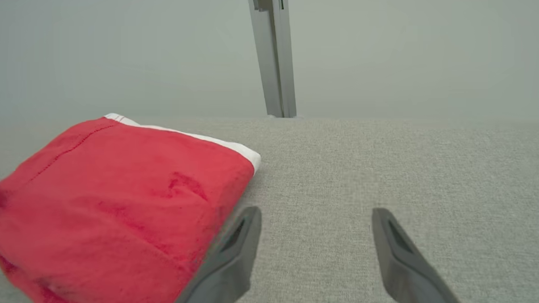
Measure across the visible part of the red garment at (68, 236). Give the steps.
True span ≈ 14.8 cm
Endpoints: (27, 295), (145, 127)
Span in pixels = √((145 - 27)² + (295 - 127)²) = 205 px
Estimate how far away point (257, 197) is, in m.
0.245
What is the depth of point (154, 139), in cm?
23.5
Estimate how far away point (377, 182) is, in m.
0.254
